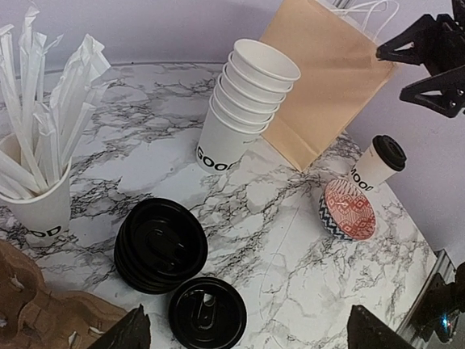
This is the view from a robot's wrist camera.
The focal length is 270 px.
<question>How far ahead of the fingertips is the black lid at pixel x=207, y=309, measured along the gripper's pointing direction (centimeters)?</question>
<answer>14.3 centimeters</answer>
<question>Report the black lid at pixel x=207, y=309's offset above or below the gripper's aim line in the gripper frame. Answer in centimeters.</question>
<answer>down 16.8 centimeters</answer>
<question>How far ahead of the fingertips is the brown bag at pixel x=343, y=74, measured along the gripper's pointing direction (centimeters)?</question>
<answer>35.4 centimeters</answer>
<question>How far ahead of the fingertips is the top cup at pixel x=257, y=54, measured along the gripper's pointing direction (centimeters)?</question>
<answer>29.9 centimeters</answer>
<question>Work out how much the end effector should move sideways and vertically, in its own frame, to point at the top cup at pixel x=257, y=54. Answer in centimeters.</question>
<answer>right 1.4 centimeters, then up 10.2 centimeters</answer>
